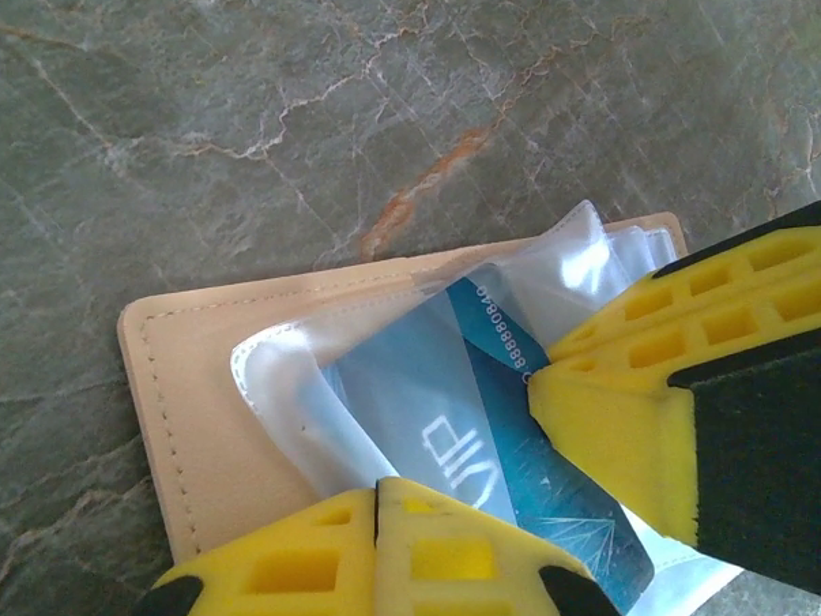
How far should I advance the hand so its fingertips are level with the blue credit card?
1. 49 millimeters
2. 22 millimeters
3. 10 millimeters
2.

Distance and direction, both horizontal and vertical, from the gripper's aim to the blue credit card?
10 millimeters to the right and 11 millimeters up

